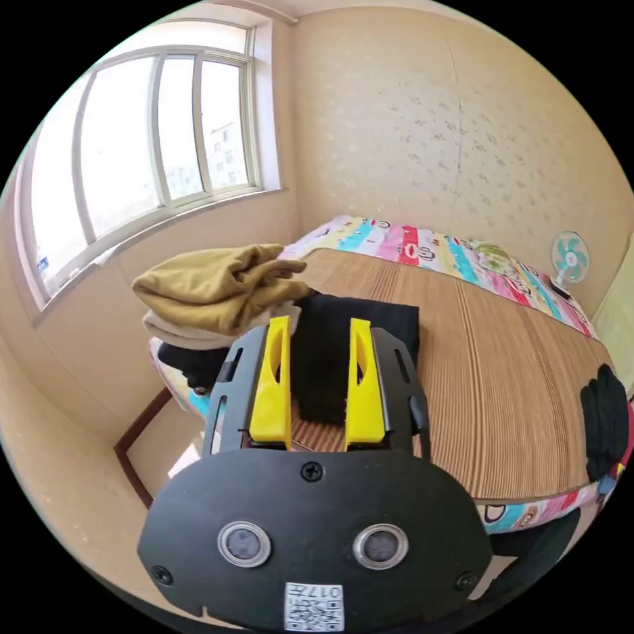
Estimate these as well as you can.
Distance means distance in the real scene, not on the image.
The distance of the spot at pixel column 420, row 254 from the spot at pixel column 406, row 163 is about 85.8 cm.
In this image, the depth of the spot at pixel column 374, row 224 is roughly 143.0 cm.
The camera's distance to the spot at pixel column 406, row 163 comes out to 112.5 cm.
Comparing how far the spot at pixel column 420, row 254 and the spot at pixel column 183, row 425 are from the camera, the farther is the spot at pixel column 183, row 425.
Depth comparison of the spot at pixel column 465, row 228 and the spot at pixel column 279, row 181: the farther is the spot at pixel column 279, row 181.
